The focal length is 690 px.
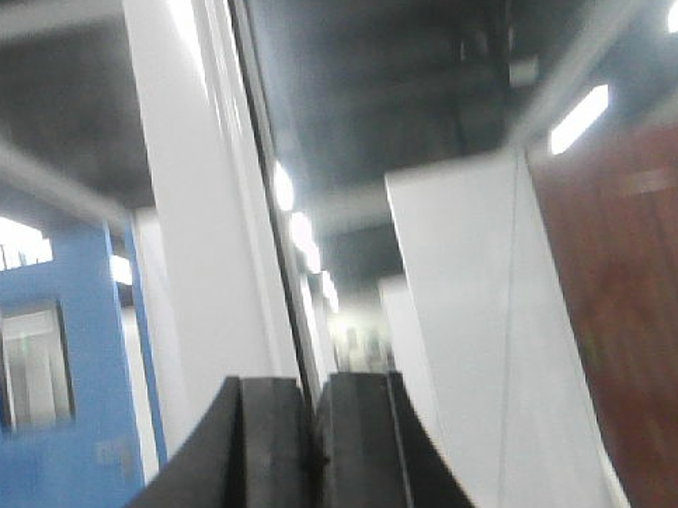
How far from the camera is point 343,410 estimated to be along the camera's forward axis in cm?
9.6

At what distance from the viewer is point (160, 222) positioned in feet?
1.565

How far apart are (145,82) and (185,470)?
1.570ft

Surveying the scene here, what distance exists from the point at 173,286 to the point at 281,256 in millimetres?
79

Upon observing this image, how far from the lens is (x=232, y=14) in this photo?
0.539m

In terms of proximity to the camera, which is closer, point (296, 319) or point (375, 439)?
point (375, 439)

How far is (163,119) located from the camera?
1.621 ft

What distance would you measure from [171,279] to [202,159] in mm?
88

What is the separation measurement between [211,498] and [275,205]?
17.96 inches

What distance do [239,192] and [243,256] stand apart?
0.046 m

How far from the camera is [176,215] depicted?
0.470m

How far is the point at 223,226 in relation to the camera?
1.548 ft

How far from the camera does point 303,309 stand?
500 mm

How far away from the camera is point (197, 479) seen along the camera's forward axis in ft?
0.274

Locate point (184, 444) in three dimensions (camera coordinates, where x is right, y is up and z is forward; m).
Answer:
(-0.021, -0.026, 0.093)

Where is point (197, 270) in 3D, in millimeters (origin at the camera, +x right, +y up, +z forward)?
(-95, -11, 464)

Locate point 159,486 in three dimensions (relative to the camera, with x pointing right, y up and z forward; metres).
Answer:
(-0.021, -0.028, 0.083)

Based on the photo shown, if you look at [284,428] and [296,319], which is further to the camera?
[296,319]

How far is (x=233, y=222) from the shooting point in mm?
473

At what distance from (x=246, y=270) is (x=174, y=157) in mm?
96
